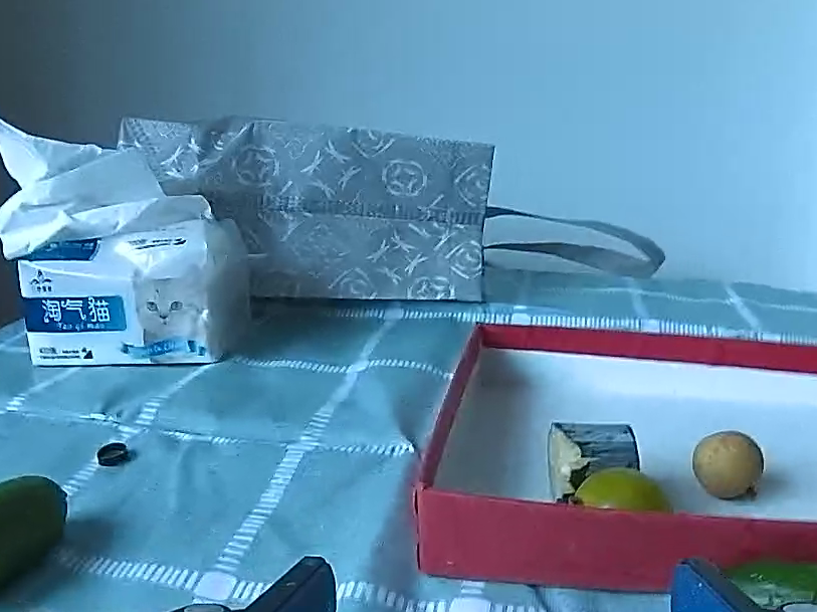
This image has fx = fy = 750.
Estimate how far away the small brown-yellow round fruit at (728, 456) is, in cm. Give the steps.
True size ≈ 2.7 cm
Endpoints: (728, 431), (728, 498)
Apparent size = 498 - 431 = 67 px
Distance from the camera = focal length * true size / apparent size = 750 * 2.7 / 67 = 30.2 cm
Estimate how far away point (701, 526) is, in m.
0.229
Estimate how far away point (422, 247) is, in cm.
53.2
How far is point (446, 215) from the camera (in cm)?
53.4
